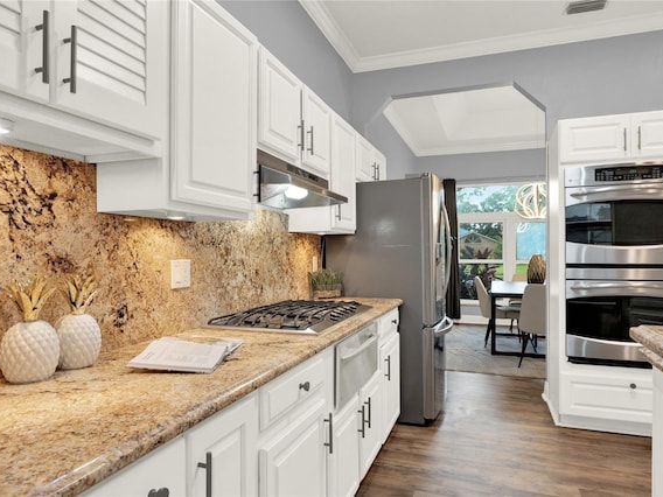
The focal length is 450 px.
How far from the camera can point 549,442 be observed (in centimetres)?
294

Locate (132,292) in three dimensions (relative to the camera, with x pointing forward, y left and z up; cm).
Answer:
(162, 72, -16)

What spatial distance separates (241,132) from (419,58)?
9.29 ft

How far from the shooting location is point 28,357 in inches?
43.9

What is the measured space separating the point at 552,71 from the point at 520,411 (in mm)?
2716

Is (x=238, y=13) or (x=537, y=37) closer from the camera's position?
(x=238, y=13)

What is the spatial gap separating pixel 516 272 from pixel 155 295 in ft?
22.5

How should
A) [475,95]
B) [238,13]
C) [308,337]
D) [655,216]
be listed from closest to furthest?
1. [308,337]
2. [238,13]
3. [655,216]
4. [475,95]

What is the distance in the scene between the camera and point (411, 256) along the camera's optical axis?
10.7 ft

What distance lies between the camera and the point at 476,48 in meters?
3.84

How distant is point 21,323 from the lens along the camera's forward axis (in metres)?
1.13

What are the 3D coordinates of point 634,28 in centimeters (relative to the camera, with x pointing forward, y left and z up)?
(344, -230, 167)

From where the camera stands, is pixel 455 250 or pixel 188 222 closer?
pixel 188 222

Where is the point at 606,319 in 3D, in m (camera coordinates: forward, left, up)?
(3.07, -1.86, -0.48)

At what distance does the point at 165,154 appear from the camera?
136 centimetres

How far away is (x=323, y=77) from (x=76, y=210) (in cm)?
258

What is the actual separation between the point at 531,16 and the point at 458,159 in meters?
3.97

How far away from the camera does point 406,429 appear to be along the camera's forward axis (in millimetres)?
3165

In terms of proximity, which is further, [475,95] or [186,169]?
[475,95]

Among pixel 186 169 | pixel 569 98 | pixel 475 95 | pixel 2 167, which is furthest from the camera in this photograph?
pixel 475 95

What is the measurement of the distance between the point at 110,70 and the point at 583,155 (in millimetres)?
3093

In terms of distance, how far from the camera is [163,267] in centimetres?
178

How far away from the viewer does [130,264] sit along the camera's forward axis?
162 centimetres
